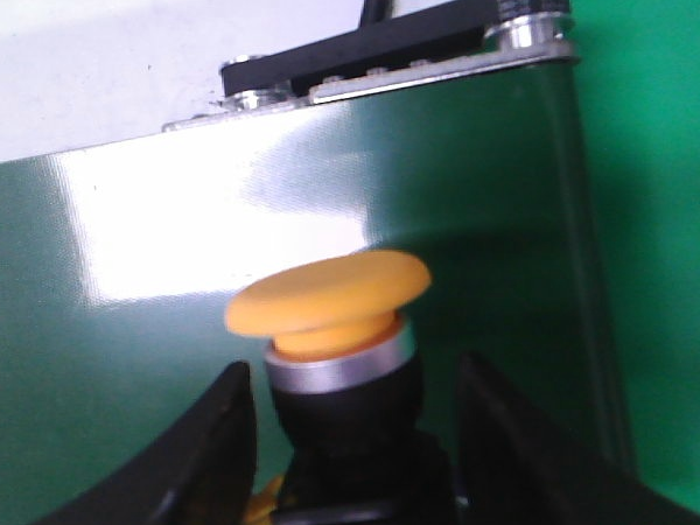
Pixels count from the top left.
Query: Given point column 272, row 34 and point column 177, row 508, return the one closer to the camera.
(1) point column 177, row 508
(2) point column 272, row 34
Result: (1)
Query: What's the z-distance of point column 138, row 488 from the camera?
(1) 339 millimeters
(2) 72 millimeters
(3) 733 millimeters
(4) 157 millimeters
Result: (2)
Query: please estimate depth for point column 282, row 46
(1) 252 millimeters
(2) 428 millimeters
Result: (1)
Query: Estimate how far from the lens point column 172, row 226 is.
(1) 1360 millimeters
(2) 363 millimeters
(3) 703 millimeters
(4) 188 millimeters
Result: (4)
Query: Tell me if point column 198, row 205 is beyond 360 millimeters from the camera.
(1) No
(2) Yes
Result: (1)
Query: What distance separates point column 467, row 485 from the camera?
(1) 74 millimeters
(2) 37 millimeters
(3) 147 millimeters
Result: (1)
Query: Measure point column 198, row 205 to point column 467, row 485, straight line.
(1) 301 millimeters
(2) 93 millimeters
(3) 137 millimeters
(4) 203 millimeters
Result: (3)
